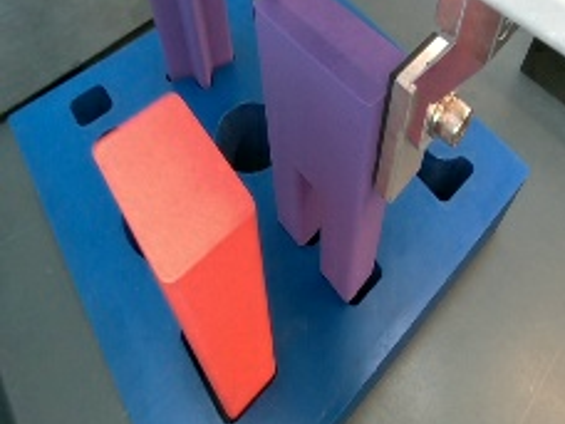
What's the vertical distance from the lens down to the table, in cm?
22.9 cm

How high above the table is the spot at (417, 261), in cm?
4.9 cm

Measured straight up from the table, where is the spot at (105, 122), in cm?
4.9 cm

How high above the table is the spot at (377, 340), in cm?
4.9 cm

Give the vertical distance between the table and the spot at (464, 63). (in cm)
15.9 cm

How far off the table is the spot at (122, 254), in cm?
4.9 cm

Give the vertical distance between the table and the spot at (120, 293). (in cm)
4.9 cm

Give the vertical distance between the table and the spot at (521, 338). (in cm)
0.0 cm

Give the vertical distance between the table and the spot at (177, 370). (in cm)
5.0 cm

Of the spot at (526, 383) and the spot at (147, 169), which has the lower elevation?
the spot at (526, 383)

